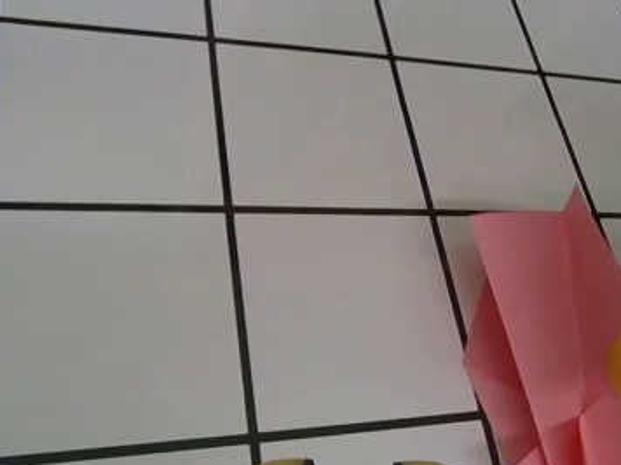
- Depth of the point at x=593, y=350 from the viewer? Answer in cm.
= 29.0
- How much distance separates the camera from the paper at x=550, y=324? Answer in cm.
= 29.6
- For this image, determine the depth of the point at x=163, y=244. Answer in cm.
= 28.9
